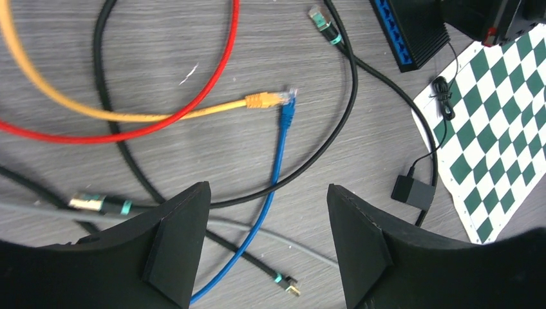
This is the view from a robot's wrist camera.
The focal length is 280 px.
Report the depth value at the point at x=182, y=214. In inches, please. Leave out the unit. 4.1
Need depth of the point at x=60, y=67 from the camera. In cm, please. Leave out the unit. 21.2
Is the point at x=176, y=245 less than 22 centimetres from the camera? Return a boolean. true
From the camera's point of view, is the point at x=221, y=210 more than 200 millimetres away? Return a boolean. true
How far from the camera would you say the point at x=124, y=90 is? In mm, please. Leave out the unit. 231
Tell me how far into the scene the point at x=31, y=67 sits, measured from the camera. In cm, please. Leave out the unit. 15.5
